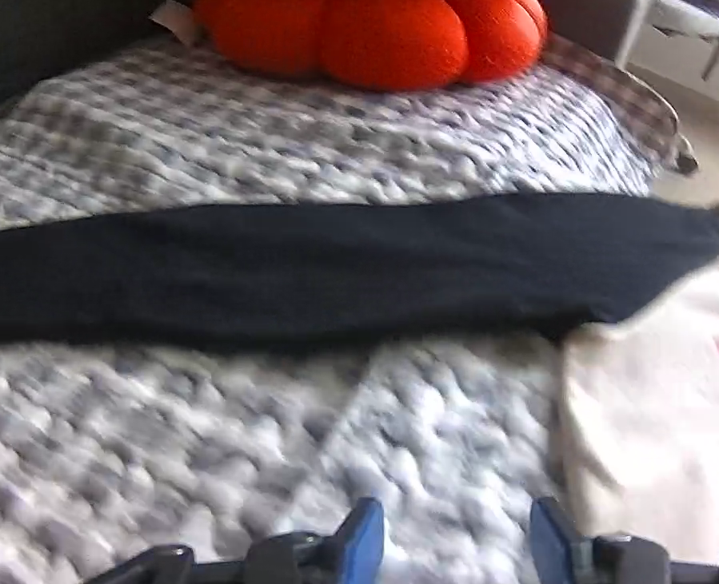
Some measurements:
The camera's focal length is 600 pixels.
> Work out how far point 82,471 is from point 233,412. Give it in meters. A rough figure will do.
0.07
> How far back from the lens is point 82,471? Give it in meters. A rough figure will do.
0.22
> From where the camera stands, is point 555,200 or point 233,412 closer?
point 233,412
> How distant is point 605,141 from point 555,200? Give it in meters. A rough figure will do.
0.31
